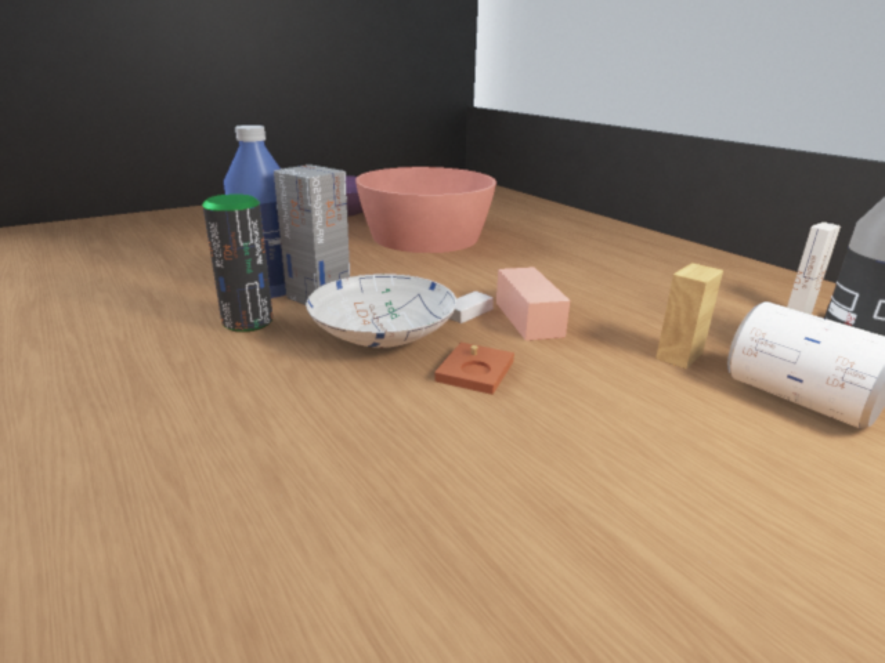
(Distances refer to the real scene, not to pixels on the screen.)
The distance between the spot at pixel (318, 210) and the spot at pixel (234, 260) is 105mm.
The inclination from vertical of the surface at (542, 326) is 0 deg.
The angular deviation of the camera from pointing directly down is 64 deg.
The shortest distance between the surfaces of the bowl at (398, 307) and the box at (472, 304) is 18mm.
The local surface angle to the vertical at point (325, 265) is 0 deg.
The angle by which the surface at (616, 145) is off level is 90 deg.
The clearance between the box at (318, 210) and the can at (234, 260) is 45mm.
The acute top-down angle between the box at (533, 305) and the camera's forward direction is 13 deg.
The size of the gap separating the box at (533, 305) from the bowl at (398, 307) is 68mm.
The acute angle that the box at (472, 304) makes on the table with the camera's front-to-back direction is 43 deg.
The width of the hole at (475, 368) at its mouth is 27mm.
